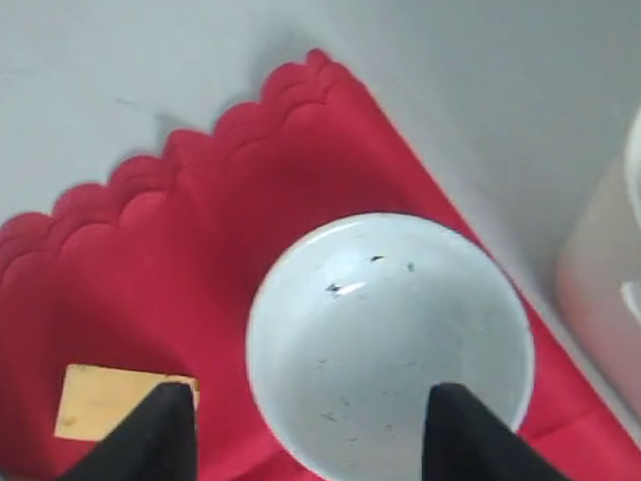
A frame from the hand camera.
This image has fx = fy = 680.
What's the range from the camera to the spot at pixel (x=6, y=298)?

15.0 in.

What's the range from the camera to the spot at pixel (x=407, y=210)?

14.8 in.

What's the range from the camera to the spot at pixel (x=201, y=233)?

14.9 in.

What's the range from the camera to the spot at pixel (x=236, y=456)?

13.5 in.

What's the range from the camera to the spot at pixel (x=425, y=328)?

13.9 in.

